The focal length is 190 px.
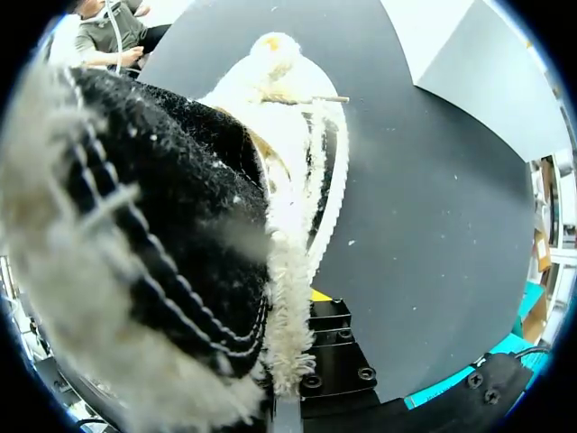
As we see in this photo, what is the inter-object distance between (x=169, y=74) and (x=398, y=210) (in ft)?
0.947

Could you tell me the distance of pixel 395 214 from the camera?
0.129 metres

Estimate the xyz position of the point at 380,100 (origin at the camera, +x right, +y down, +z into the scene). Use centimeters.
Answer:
(8.1, -10.0, 13.2)

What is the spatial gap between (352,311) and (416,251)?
2.76 inches

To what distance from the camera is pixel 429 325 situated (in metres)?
0.120

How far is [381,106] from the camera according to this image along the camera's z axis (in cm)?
13.2

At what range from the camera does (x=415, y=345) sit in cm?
12.0

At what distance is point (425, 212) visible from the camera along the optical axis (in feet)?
0.416

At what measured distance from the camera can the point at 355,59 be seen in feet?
0.444

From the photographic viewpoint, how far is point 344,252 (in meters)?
0.131

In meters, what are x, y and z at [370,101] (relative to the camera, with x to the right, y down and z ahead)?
(0.071, -0.097, 0.133)

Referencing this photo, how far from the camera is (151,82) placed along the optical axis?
0.514ft

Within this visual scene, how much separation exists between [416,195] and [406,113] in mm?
76

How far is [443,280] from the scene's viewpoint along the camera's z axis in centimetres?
12.2

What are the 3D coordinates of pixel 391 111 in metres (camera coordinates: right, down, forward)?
(0.089, -0.090, 0.131)

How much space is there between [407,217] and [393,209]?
0.015m

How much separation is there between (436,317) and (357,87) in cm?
22.7

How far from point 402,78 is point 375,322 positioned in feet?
0.759
